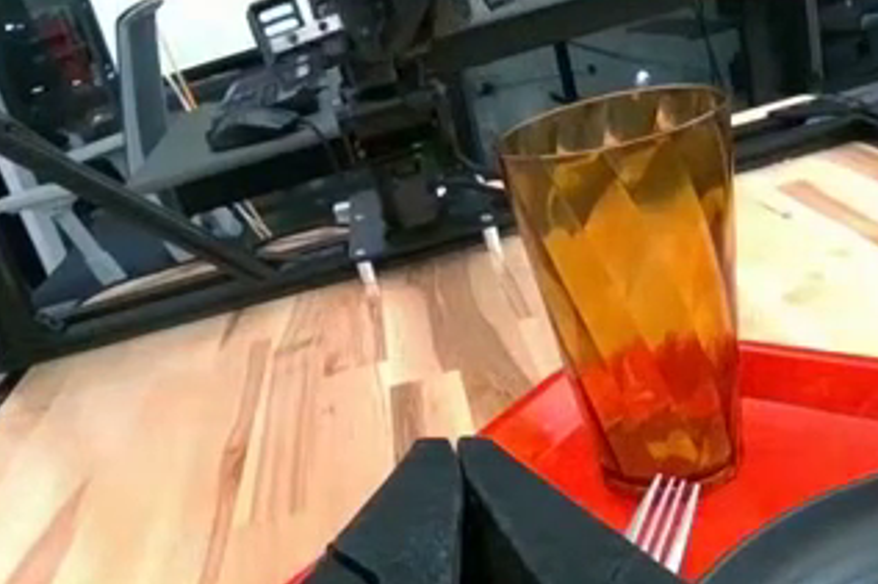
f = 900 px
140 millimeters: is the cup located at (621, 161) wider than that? no
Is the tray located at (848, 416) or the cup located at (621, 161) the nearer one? cup
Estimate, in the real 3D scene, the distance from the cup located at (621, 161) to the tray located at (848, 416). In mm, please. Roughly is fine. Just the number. 181
